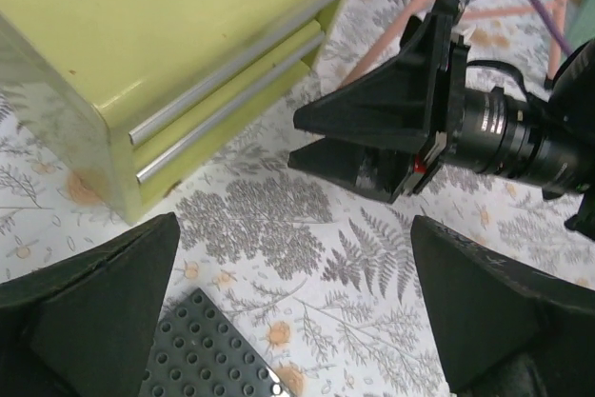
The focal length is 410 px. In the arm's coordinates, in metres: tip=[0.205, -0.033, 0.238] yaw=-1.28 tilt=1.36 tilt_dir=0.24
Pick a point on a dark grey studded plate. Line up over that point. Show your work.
Dark grey studded plate: pixel (206, 364)
Where the gripper would land: (226, 315)
Offset right in the picture ≈ -0.012 m
Offset up in the picture ≈ -0.038 m
Picture right, in the arm's axes = (cos(yaw), sin(yaw)) = (cos(-1.28), sin(-1.28)) = (0.287, -0.958)
Picture up, in the arm's axes = (-sin(yaw), cos(yaw)) = (0.958, 0.287)
Move = offset right × picture right + offset up × picture up = -0.012 × (0.287, -0.958) + (-0.038) × (0.958, 0.287) = (-0.040, 0.001) m
Target = tip + move = (0.205, -0.033) + (-0.040, 0.001) = (0.165, -0.032) m
Distance to move = √((-0.040)² + 0.001²) = 0.040 m
Already lined up (within 0.02 m)? 0.040 ≥ 0.02, so no
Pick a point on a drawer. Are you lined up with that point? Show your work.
Drawer: pixel (203, 118)
Where the gripper would land: (226, 315)
Offset right in the picture ≈ -0.038 m
Offset up in the picture ≈ 0.144 m
Picture right, in the arm's axes = (cos(yaw), sin(yaw)) = (cos(-1.28), sin(-1.28)) = (0.287, -0.958)
Picture up, in the arm's axes = (-sin(yaw), cos(yaw)) = (0.958, 0.287)
Move = offset right × picture right + offset up × picture up = -0.038 × (0.287, -0.958) + 0.144 × (0.958, 0.287) = (0.127, 0.078) m
Target = tip + move = (0.205, -0.033) + (0.127, 0.078) = (0.332, 0.045) m
Distance to move = √(0.127² + 0.078²) = 0.149 m
Lined up (within 0.02 m)? 0.149 ≥ 0.02, so no
